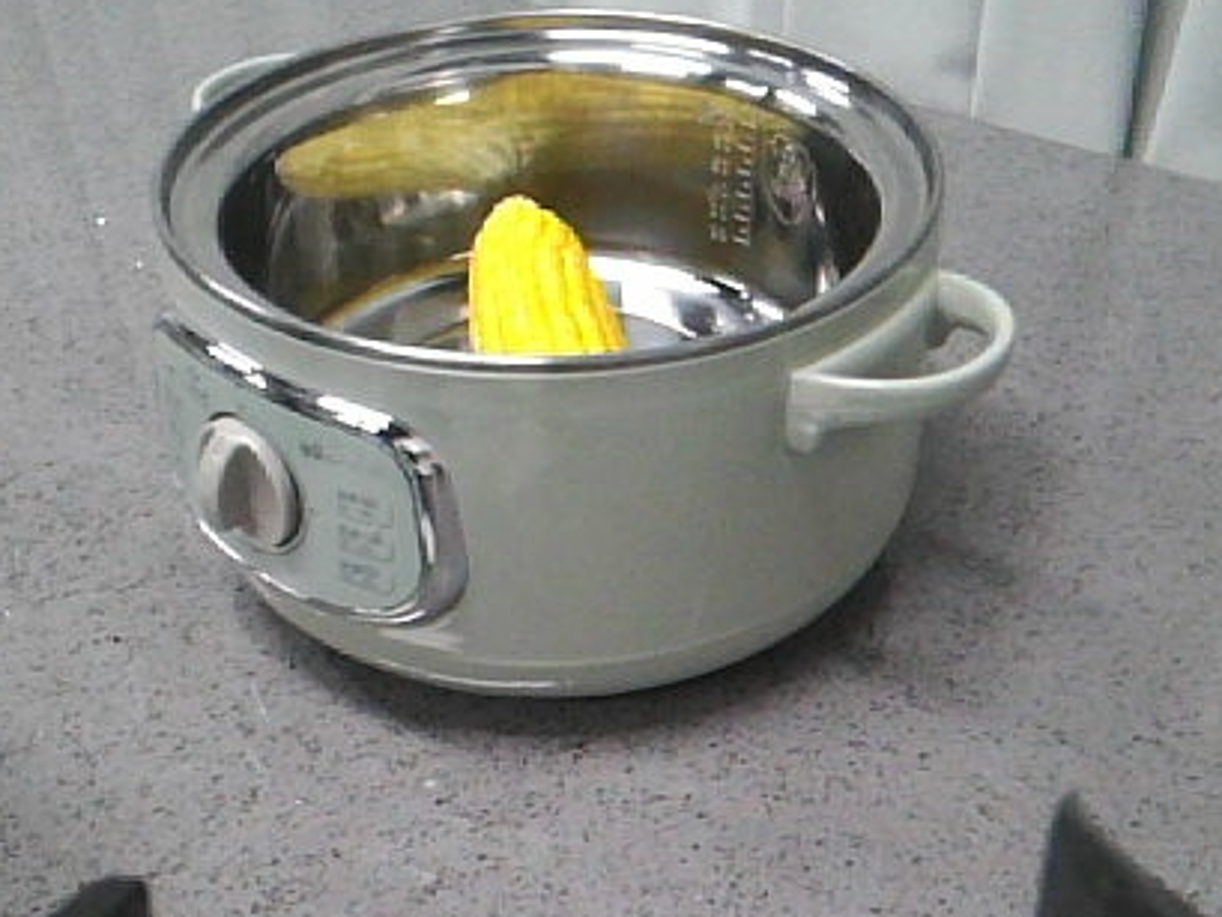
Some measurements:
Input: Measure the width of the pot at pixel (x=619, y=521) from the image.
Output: 23.6 cm
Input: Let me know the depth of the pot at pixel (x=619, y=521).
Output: 39.3 cm
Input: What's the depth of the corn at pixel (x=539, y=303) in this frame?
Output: 46.6 cm
